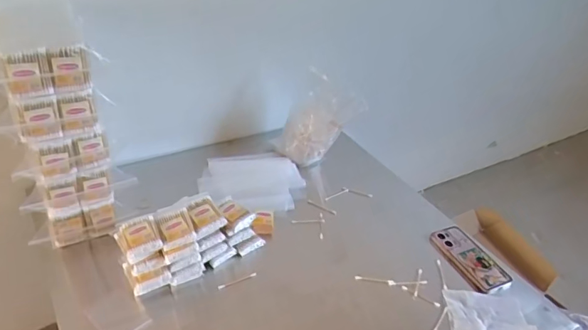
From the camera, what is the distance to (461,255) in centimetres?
88.6

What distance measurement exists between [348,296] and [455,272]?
0.777 ft

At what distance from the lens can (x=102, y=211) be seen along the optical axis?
808mm

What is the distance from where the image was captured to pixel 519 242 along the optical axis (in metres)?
1.361

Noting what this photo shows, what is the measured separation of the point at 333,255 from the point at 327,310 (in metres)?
0.126

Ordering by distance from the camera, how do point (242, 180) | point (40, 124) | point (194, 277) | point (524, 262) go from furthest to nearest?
point (524, 262), point (242, 180), point (194, 277), point (40, 124)

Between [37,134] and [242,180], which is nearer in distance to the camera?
[37,134]

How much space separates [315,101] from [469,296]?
20.11 inches

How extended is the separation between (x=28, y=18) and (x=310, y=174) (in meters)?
0.680

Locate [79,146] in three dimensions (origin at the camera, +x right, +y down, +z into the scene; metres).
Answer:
(-0.349, -0.031, 0.730)

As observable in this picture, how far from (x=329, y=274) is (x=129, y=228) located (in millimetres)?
356

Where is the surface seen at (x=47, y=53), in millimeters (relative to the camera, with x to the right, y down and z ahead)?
(-348, -157, 633)

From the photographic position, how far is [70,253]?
817 millimetres

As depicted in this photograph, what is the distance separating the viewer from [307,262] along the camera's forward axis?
32.97 inches

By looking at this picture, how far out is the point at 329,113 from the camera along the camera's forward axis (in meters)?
1.022

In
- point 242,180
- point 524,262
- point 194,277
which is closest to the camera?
point 194,277

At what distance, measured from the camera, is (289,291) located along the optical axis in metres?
0.788

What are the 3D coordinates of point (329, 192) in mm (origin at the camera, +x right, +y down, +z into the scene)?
(93, 71, 1167)

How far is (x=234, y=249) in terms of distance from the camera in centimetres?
82.9

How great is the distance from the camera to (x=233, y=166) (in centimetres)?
101.3

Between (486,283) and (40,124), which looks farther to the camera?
(486,283)

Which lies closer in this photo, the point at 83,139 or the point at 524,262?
the point at 83,139

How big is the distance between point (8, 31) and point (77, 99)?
258mm
